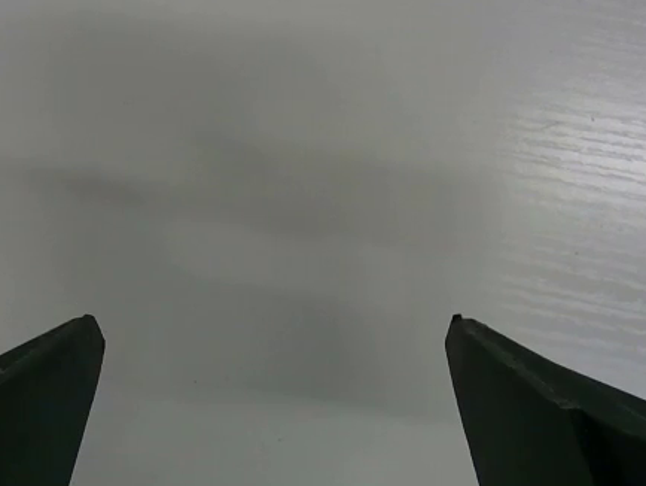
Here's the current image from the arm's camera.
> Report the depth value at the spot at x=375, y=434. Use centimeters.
22.1 centimeters.
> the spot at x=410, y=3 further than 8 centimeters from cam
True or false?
True.
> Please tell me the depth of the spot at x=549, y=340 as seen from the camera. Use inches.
8.0 inches.
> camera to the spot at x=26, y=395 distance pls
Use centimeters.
10.4 centimeters.
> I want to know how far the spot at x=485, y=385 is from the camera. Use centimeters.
11.9 centimeters.
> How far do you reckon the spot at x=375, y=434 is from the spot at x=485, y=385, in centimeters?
11.2 centimeters.
